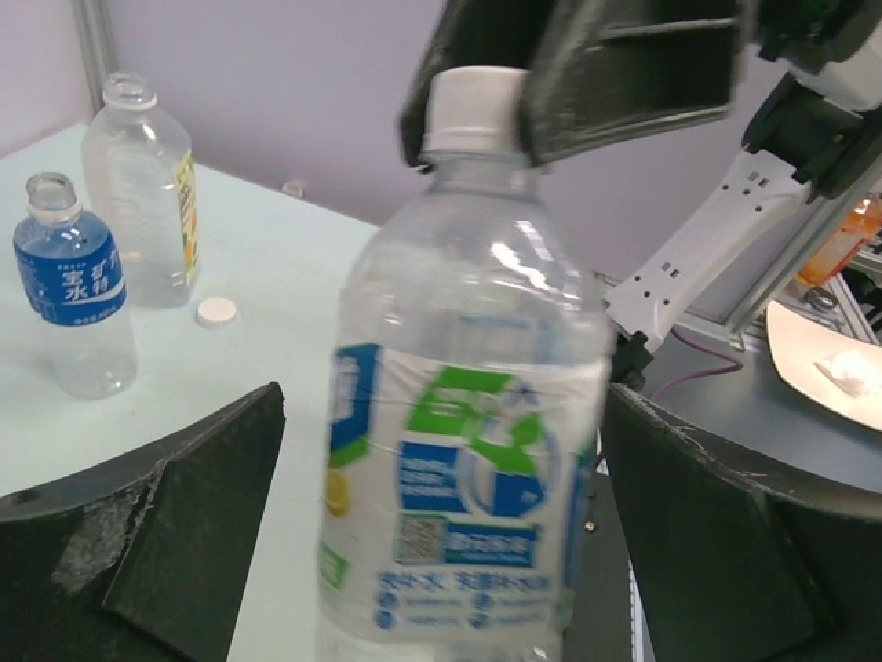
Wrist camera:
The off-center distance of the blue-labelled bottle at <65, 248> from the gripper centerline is 0.27 m left.
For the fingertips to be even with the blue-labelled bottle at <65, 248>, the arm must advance 0.21 m.
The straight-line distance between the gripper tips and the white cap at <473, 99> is 0.08 m.
